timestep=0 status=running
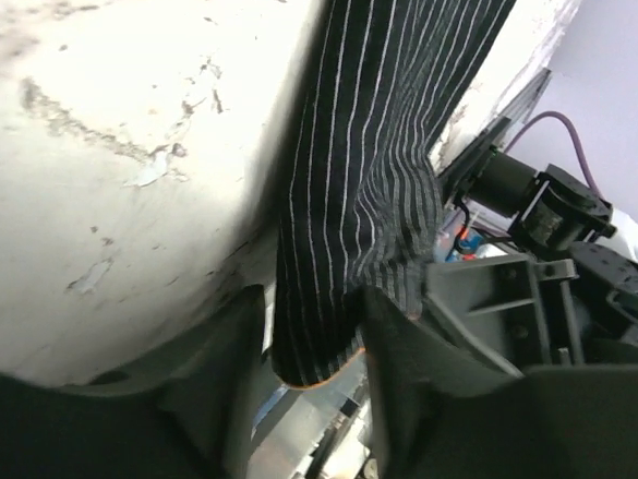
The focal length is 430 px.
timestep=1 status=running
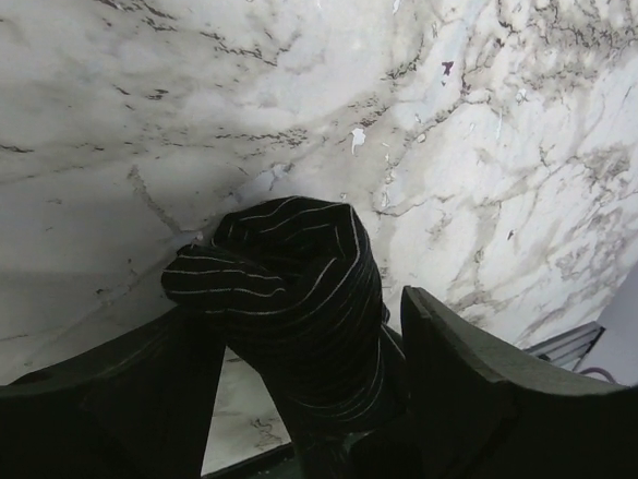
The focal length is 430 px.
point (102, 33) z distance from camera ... 9.4 centimeters
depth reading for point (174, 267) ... 12.0 centimeters
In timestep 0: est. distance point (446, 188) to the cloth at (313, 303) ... 31.4 centimeters
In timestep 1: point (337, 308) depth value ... 11.2 centimeters
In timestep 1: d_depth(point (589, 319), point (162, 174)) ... 48.2 centimeters
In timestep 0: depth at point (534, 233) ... 43.6 centimeters
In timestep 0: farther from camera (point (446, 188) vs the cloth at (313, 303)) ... Point (446, 188)
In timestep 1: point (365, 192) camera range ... 17.2 centimeters
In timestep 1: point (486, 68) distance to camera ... 17.6 centimeters
